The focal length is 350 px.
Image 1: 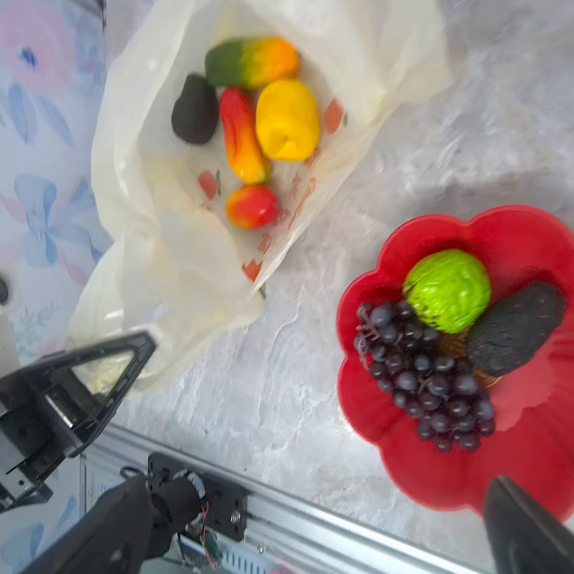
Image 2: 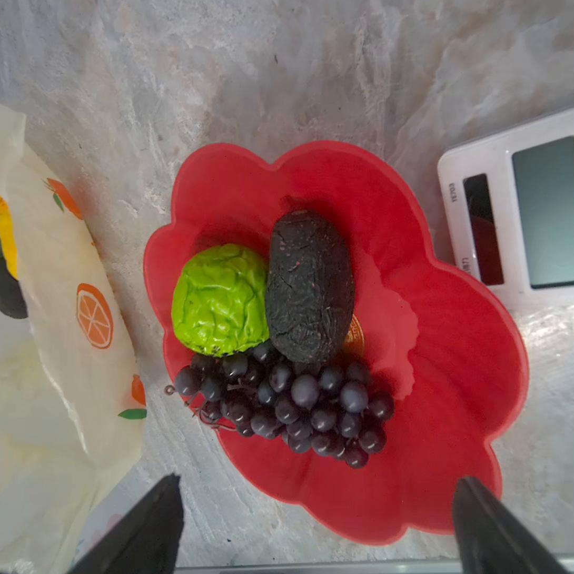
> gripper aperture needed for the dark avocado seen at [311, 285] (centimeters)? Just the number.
5.1
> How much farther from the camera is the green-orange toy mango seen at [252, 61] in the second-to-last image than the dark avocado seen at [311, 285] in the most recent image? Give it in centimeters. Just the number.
23.0
